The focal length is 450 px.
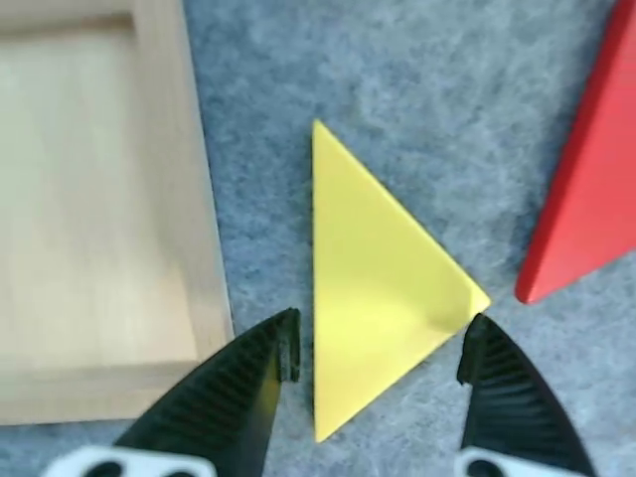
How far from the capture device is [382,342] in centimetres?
13.0

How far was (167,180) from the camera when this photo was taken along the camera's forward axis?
0.12 m

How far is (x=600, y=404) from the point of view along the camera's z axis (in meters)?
0.14

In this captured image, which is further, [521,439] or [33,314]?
[33,314]

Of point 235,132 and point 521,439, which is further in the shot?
point 235,132

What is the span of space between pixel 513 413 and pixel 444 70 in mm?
84

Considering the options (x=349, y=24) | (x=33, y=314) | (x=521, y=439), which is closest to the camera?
(x=521, y=439)

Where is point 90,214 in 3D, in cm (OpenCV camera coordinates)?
(-6.9, -0.7, 13.0)

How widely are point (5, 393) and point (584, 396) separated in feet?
0.60

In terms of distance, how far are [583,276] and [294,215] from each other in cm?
8.7

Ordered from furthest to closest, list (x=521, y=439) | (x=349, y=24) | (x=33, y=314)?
(x=33, y=314) → (x=349, y=24) → (x=521, y=439)

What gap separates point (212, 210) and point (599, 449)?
0.15m

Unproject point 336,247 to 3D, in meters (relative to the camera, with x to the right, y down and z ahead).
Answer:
(0.002, 0.002, 0.123)

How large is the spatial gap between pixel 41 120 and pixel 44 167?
0.01m

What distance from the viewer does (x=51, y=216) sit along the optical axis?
130mm

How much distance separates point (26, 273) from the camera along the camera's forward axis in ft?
0.44

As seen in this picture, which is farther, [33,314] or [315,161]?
[33,314]

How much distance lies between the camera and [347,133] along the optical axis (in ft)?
0.40

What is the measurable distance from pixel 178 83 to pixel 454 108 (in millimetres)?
72

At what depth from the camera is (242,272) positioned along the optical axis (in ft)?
0.44

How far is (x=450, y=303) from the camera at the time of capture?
12.6 centimetres

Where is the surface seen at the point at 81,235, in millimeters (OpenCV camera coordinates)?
(-72, -1, 131)

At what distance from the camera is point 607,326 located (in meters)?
0.14
